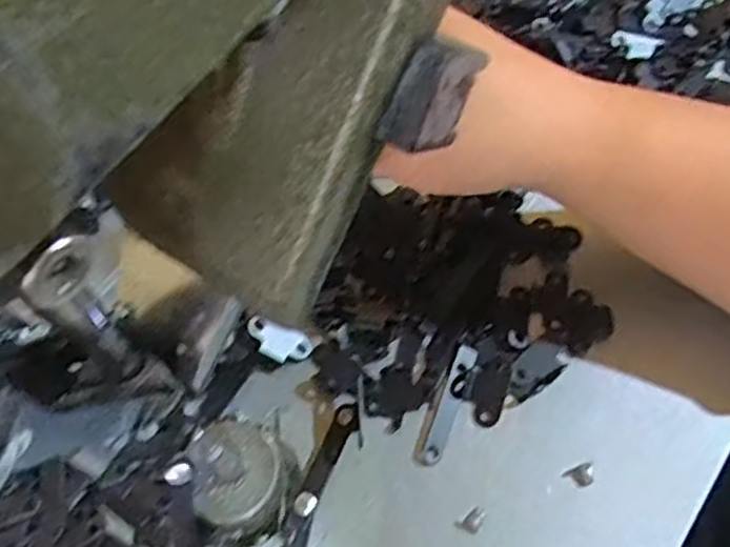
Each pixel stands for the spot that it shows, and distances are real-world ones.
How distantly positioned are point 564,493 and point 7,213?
25.6 centimetres

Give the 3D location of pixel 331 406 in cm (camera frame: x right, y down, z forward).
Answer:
(-1.4, 5.5, 31.2)

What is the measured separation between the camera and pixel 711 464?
0.957ft

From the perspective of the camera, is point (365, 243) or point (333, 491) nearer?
point (333, 491)

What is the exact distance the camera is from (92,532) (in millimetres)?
290

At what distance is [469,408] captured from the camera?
1.009 ft

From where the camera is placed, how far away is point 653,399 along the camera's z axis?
1.001 ft

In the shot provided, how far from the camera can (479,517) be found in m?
0.29

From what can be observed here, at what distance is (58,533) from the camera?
288 mm

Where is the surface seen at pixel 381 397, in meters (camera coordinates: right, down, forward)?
(0.007, 0.051, 0.311)

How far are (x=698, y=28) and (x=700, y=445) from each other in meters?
0.22

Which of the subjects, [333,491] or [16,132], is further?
[333,491]

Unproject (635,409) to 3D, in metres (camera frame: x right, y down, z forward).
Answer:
(0.109, 0.055, 0.303)

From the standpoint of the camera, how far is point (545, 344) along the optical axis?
31.6 cm

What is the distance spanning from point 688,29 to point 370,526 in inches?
11.82

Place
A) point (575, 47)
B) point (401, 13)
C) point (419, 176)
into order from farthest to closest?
point (575, 47) → point (419, 176) → point (401, 13)

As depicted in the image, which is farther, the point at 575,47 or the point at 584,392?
the point at 575,47

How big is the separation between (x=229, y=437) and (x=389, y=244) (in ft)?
0.35

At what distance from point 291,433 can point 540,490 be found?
3.97 inches

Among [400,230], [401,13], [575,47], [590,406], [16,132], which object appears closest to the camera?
[16,132]

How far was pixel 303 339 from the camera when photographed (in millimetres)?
322

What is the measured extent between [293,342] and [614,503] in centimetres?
14.3

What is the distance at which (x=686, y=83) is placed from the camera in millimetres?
373
